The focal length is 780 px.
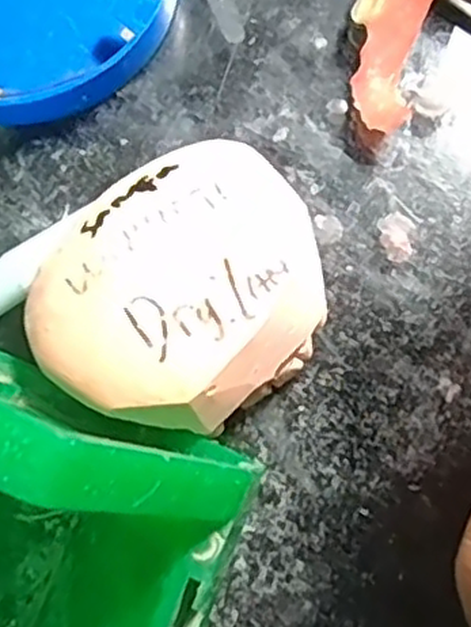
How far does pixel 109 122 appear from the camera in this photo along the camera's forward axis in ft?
0.629

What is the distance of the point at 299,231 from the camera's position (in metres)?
0.166

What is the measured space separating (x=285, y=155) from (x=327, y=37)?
1.34 inches

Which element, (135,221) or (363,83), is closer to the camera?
(135,221)

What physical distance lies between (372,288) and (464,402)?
33 mm

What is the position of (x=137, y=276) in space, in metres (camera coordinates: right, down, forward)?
(-0.020, -0.008, 0.158)

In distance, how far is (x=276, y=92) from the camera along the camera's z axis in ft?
0.626

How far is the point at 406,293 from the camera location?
0.186m

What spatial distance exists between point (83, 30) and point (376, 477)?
13.0 cm

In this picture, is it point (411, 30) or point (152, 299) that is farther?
point (411, 30)

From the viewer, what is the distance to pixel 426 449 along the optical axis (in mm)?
181

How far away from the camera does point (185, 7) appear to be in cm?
19.6

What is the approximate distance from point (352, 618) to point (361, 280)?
74 mm

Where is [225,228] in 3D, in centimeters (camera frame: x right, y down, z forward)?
(-0.2, -1.7, 15.8)

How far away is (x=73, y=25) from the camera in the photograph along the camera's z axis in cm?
19.4

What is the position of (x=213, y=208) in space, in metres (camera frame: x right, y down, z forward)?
(-0.004, -0.022, 0.160)

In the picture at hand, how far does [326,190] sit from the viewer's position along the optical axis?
188 millimetres

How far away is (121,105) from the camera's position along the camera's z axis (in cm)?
19.2

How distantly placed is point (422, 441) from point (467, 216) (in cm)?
5.5

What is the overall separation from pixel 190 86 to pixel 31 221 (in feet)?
0.169
